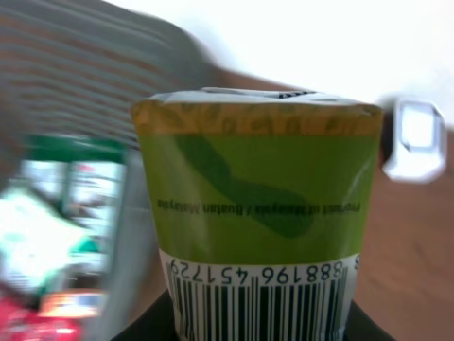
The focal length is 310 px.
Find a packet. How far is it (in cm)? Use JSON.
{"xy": [260, 156], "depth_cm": 5.5}
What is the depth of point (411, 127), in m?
0.537
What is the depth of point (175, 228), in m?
0.062
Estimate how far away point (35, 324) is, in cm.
34.6
